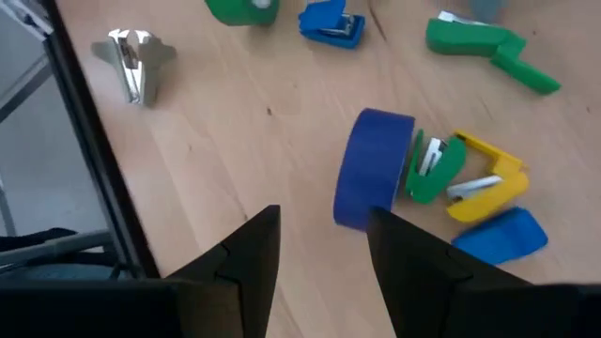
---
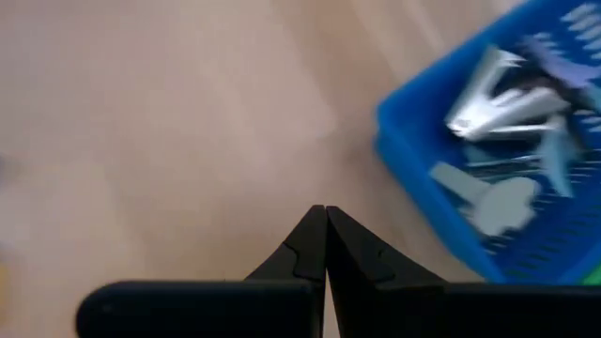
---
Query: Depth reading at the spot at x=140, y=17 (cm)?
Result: Roughly 19.3 centimeters.
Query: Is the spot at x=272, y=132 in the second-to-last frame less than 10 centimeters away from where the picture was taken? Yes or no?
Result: No.
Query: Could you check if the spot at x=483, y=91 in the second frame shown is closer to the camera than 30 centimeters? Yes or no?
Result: Yes.
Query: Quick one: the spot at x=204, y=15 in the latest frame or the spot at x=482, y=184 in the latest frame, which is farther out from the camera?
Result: The spot at x=204, y=15 in the latest frame.
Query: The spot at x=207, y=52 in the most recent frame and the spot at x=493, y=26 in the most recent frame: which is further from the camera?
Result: The spot at x=207, y=52 in the most recent frame.
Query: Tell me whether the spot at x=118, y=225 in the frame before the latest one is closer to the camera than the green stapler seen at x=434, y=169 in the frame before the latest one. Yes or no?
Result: No.
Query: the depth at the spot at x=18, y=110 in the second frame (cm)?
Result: The camera is 17.8 centimeters from the spot at x=18, y=110 in the second frame.
